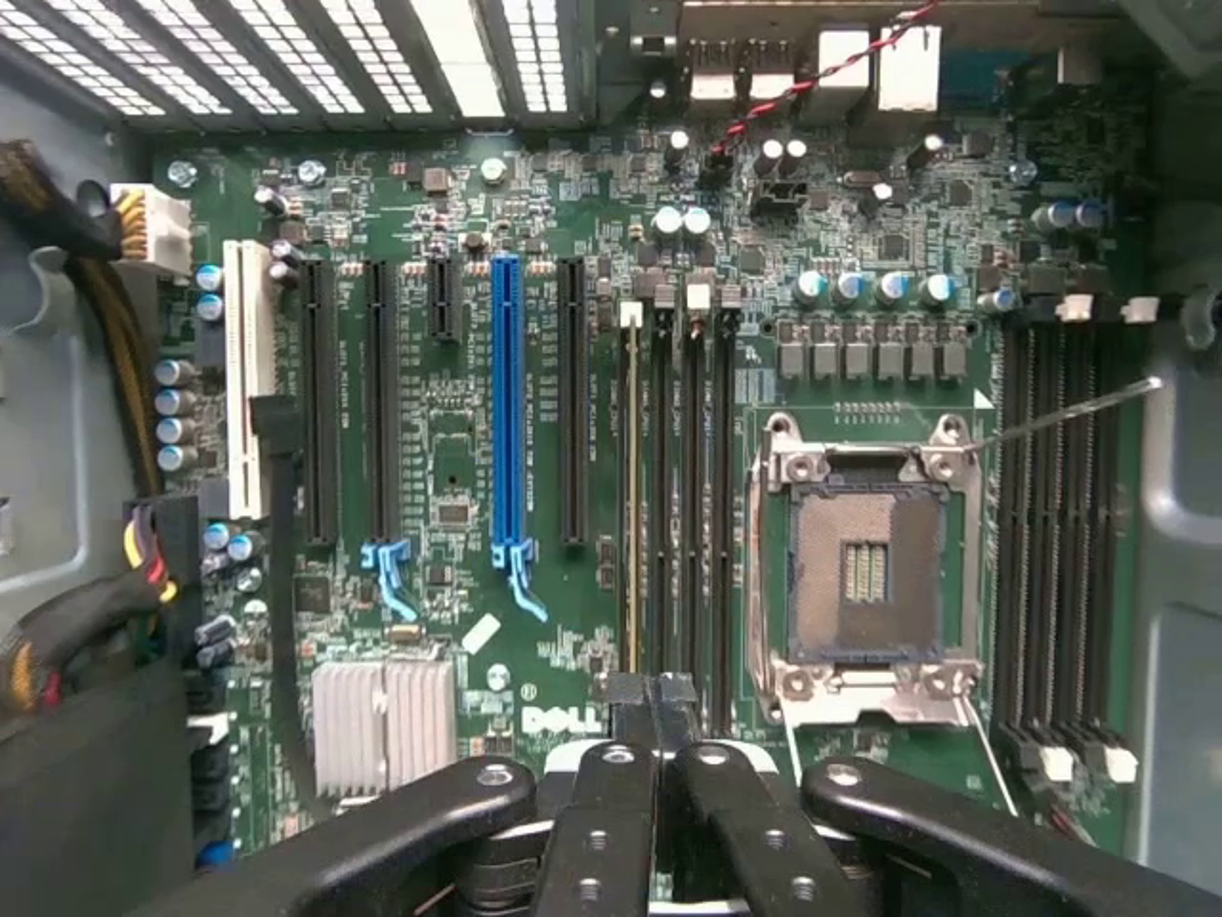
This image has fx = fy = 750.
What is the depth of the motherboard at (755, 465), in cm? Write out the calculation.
Real span ≈ 31.7 cm
Edge pixels: (163, 465), (1137, 465)
Span in the image = 1137 - 163 = 974 px
Depth = focal length · real span / span in the image = 750 · 31.7 / 974 = 24.4 cm
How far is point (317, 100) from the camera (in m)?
0.219
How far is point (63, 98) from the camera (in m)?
0.211
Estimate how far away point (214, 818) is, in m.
0.248
